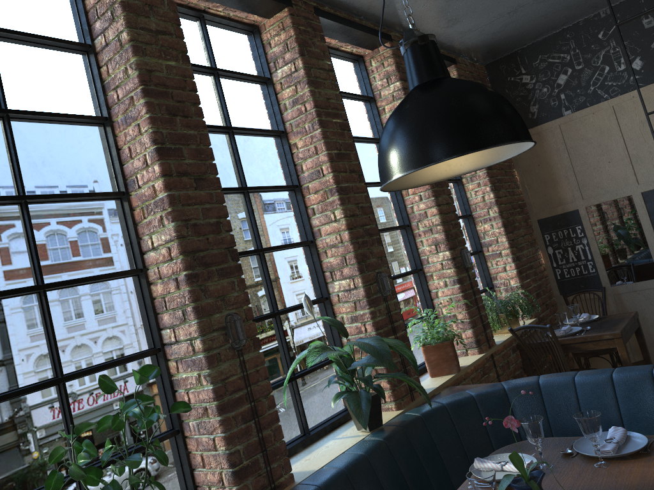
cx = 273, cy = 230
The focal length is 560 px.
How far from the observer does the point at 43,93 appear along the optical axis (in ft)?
7.54

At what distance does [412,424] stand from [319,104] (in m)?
1.81

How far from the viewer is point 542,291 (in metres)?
5.28

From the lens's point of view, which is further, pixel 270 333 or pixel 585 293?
pixel 585 293

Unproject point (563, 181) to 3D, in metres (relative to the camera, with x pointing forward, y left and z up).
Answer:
(5.37, -2.77, 0.47)

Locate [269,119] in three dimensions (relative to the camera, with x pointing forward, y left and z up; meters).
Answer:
(3.37, 0.03, 0.66)

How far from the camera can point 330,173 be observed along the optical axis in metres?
3.22

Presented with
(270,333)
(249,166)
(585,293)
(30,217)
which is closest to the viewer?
(30,217)

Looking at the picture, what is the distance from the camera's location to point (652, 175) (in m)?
4.91

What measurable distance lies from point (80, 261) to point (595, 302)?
4.90 m

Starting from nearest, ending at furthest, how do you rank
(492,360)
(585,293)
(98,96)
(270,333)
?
(98,96), (270,333), (492,360), (585,293)

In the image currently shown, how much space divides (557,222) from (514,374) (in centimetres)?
184

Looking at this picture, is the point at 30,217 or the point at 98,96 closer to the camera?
the point at 30,217

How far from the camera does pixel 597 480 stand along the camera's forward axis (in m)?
2.04

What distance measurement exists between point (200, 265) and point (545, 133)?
4.43m

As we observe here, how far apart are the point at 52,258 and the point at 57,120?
584 millimetres

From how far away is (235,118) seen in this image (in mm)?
3147

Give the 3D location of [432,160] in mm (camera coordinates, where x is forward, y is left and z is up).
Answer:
(1721, -486, 214)

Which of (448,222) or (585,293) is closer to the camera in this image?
(448,222)

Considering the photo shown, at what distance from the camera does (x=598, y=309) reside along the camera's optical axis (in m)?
5.27

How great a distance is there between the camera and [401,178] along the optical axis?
2152mm

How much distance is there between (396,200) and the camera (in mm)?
4272

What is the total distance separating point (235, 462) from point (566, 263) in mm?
4435
